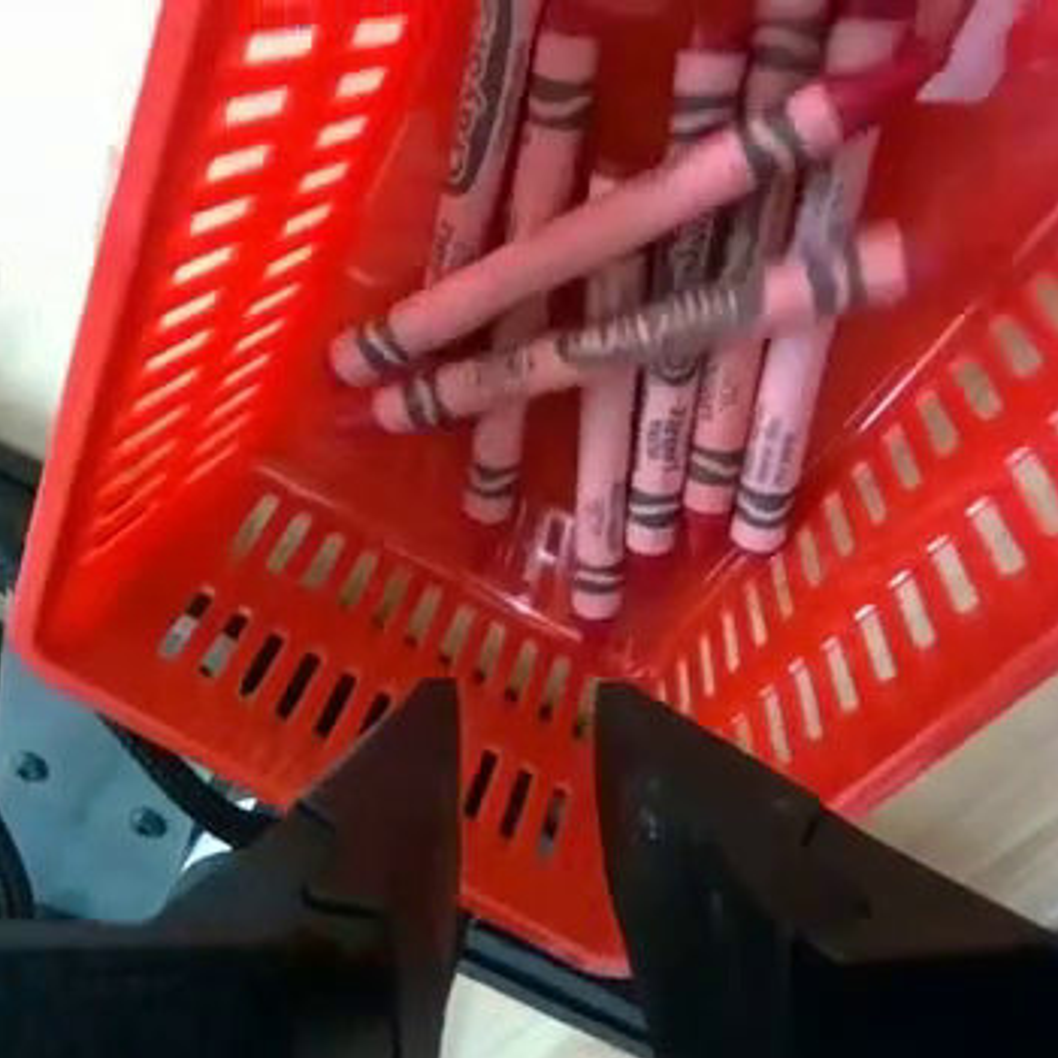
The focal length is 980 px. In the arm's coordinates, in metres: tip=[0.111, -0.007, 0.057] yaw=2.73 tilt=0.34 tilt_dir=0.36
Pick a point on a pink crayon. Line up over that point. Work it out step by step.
Pink crayon: at (784, 418)
Spot straight below the gripper: (597, 470)
Gap right in the image ≈ 0.027 m
Gap up in the image ≈ 0.013 m
Image right, in the arm's axes = (cos(yaw), sin(yaw)) = (cos(2.73), sin(2.73)) = (-0.916, 0.400)
Image up, in the arm's axes = (-sin(yaw), cos(yaw)) = (-0.400, -0.916)
Move = gap right × image right + gap up × image up = 0.027 × (-0.916, 0.400) + 0.013 × (-0.400, -0.916) = (-0.030, -0.001) m
Goal = tip + move = (0.111, -0.007) + (-0.030, -0.001) = (0.081, -0.008) m
Distance to move = √((-0.030)² + (-0.001)²) = 0.030 m
Already lined up (within 0.02 m)? 0.030 ≥ 0.02, so no
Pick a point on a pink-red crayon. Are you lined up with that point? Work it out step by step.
Pink-red crayon: at (790, 137)
Spot straight below the gripper: (597, 470)
Gap right in the image ≈ 0.021 m
Gap up in the image ≈ 0.053 m
Image right, in the arm's axes = (cos(yaw), sin(yaw)) = (cos(2.73), sin(2.73)) = (-0.916, 0.400)
Image up, in the arm's axes = (-sin(yaw), cos(yaw)) = (-0.400, -0.916)
Move = gap right × image right + gap up × image up = 0.021 × (-0.916, 0.400) + 0.053 × (-0.400, -0.916) = (-0.040, -0.040) m
Goal = tip + move = (0.111, -0.007) + (-0.040, -0.040) = (0.071, -0.047) m
Distance to move = √((-0.040)² + (-0.040)²) = 0.057 m
Lined up (within 0.02 m)? 0.057 ≥ 0.02, so no
